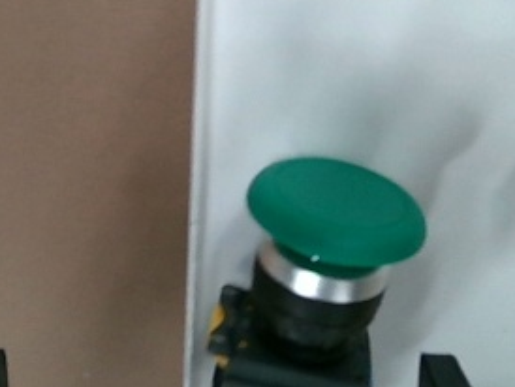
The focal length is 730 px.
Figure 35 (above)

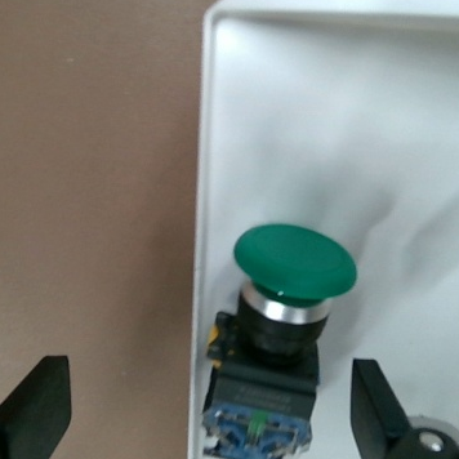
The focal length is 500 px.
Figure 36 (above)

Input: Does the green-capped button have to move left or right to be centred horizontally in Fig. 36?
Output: Left.
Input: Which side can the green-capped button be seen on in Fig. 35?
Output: Right.
